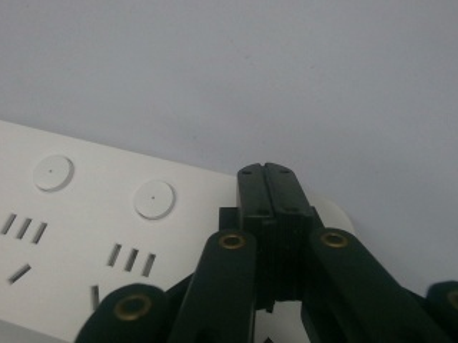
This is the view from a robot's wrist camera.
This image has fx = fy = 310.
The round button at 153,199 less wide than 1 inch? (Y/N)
Y.
